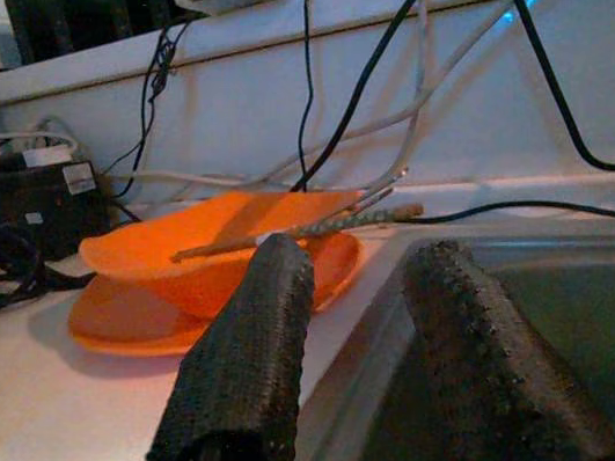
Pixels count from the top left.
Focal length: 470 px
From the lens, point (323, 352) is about 11in away.
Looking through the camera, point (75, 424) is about 9in away.
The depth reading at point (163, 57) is 19in.
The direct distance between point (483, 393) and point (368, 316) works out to 9in.
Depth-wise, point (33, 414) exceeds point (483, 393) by 8in.
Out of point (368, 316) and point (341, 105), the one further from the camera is point (341, 105).
